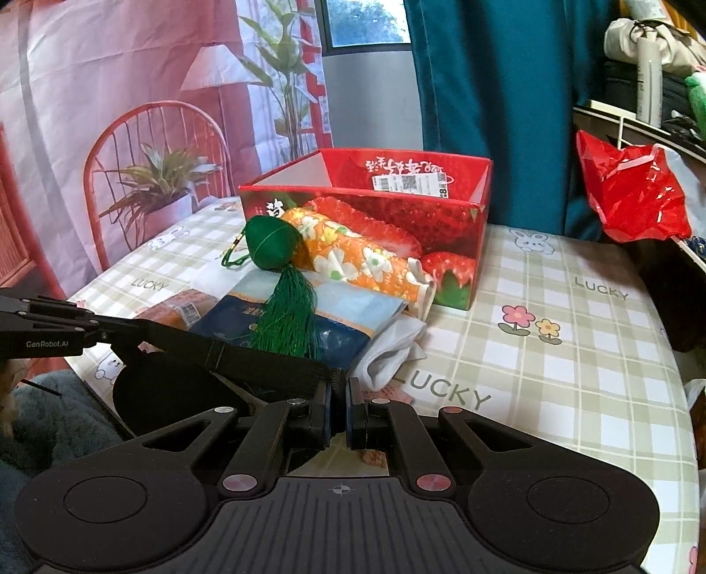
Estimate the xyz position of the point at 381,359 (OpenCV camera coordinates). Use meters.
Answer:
(0.033, 0.038, 0.243)

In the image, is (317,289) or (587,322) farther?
(587,322)

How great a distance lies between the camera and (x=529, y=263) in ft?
1.386

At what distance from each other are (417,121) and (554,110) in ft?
5.545

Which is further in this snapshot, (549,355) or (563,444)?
(549,355)

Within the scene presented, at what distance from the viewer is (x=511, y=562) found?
1.31 inches

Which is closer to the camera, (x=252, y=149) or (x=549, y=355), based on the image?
(x=549, y=355)

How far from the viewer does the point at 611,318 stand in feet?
1.009

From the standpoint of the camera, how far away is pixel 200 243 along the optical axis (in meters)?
0.582

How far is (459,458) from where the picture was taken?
0.070 metres

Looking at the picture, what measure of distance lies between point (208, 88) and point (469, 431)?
893 mm

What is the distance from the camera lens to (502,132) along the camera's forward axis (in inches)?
17.82

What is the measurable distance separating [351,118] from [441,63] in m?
1.677

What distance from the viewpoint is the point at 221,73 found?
2.156 ft

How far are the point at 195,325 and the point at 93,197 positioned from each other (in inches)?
19.78

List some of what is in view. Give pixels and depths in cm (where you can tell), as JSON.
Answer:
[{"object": "blue packet", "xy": [341, 337], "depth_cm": 23.9}, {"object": "box", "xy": [398, 212], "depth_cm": 32.1}, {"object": "sachet", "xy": [274, 243], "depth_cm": 30.1}, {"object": "white cloth", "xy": [392, 349], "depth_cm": 24.9}, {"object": "red plastic bag", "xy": [631, 193]}, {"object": "floral roll", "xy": [353, 260], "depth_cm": 32.1}]

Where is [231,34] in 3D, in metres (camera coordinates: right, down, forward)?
(-0.285, -0.737, 0.620)

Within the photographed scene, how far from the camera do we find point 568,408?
9.25 inches
